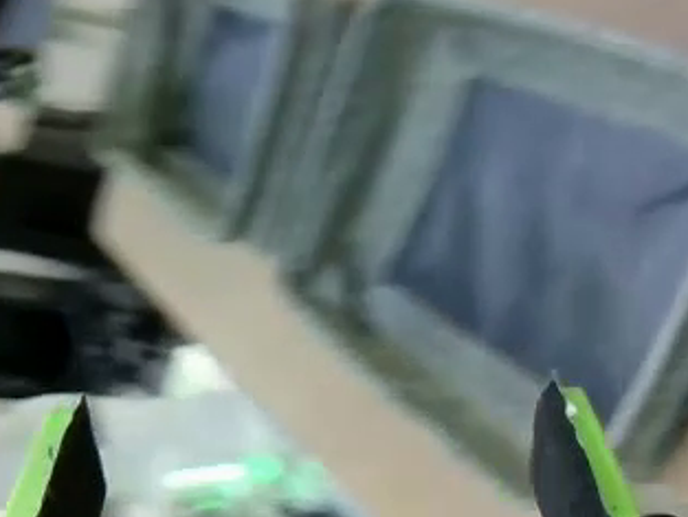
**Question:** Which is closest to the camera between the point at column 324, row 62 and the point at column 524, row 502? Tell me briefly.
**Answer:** the point at column 524, row 502

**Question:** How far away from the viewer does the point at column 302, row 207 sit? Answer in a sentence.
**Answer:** It's roughly 545 mm from the lens.

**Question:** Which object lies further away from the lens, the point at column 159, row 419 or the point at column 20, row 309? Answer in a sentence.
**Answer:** It's the point at column 20, row 309.

